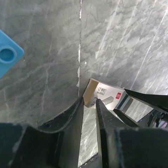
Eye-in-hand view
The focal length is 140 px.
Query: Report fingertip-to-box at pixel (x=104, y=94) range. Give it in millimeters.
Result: 21 mm in a straight line.
